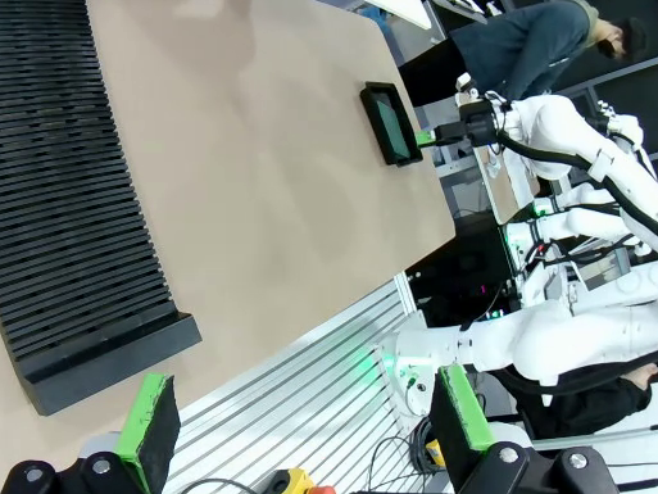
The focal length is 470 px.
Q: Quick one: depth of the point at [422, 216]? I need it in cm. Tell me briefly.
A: 101.8 centimeters, roughly.
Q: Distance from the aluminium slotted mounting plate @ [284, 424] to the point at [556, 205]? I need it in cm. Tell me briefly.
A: My estimate is 247.6 centimeters.
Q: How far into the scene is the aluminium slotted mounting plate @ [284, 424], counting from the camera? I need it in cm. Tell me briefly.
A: Estimated at 75.8 centimeters.
